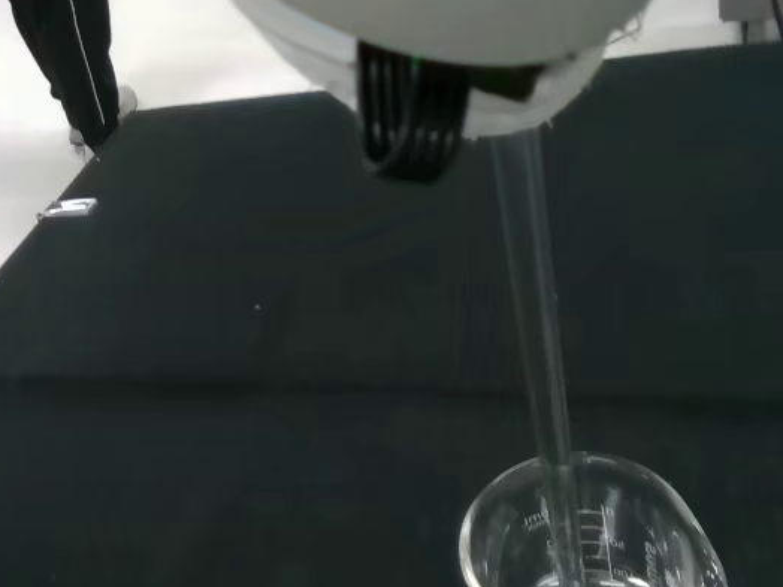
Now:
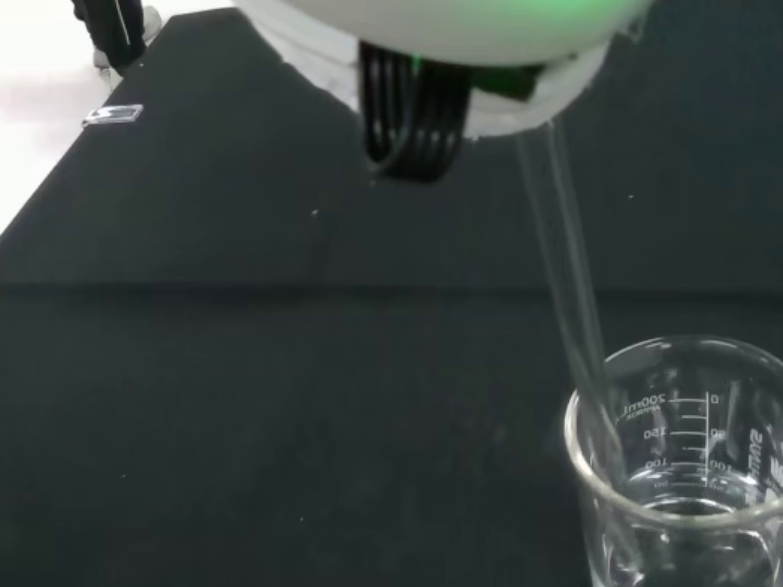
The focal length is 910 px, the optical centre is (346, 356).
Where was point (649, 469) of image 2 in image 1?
[555, 576]
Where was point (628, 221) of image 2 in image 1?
[553, 319]
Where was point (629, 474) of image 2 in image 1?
[535, 582]
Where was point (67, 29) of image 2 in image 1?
[45, 107]
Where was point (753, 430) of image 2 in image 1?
[647, 543]
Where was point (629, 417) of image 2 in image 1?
[530, 528]
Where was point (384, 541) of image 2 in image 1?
out of view
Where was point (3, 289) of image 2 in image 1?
out of view
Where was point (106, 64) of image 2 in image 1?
[81, 142]
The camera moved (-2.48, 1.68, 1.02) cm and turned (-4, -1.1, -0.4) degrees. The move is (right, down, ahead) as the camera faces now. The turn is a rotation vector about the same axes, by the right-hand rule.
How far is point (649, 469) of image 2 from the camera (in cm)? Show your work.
Match in image 1: (555, 576)
Lens distortion: small
Corrected for the turn = (555, 576) rotated by (4, 1.1, 0.4) degrees = (569, 512)
Parallax in x = 569 − 649 = -80 px
Pixels from centre = 569 − 346 = 223 px
Depth = (focal length × move right − pixels from centre × move ahead) ÷ parallax = (910 × (-2.48) − 223 × 1.02) ÷ (-80) = (-2256.8 − 227.46) ÷ (-80) = -2484.26 ÷ (-80) = 31.1 cm
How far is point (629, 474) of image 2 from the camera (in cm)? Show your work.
Match in image 1: (535, 582)
Lens distortion: small
Corrected for the turn = (535, 582) rotated by (4, 1.1, 0.4) degrees = (549, 518)
Parallax in x = 549 − 629 = -80 px
Pixels from centre = 549 − 346 = 203 px
Depth = (focal length × move right − pixels from centre × move ahead) ÷ parallax = (910 × (-2.48) − 203 × 1.02) ÷ (-80) = (-2256.8 − 207.06) ÷ (-80) = -2463.86 ÷ (-80) = 30.8 cm
